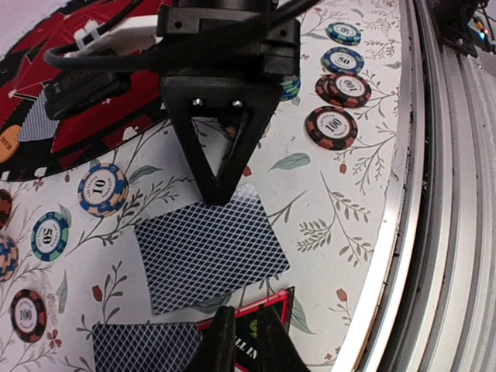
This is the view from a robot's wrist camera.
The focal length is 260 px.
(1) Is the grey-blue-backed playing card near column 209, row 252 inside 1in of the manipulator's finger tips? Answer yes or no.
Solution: No.
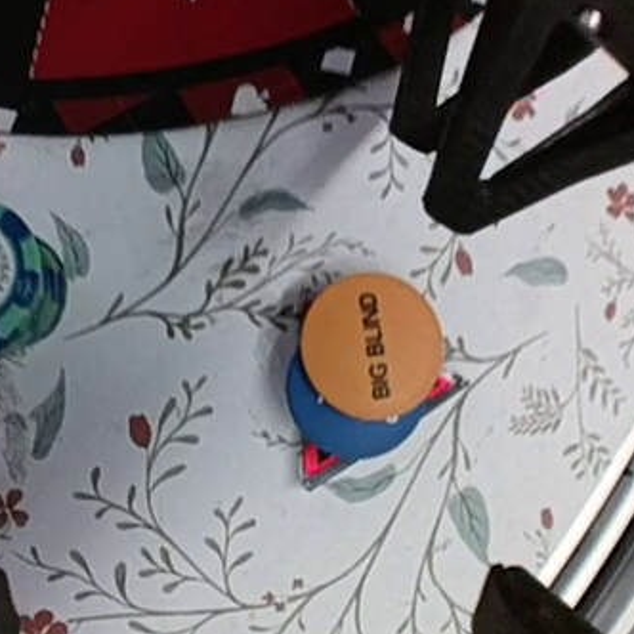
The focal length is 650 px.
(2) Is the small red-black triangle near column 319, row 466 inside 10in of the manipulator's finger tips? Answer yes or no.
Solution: Yes.
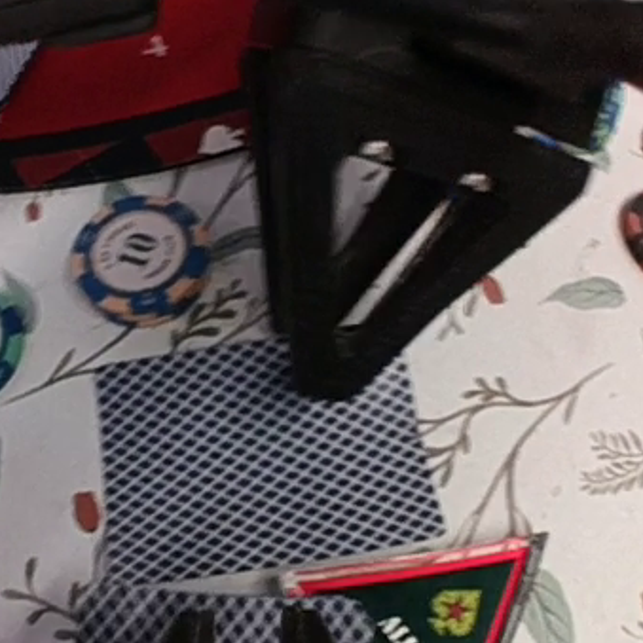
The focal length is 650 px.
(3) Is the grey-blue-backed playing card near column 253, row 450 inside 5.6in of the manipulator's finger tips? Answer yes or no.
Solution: Yes.
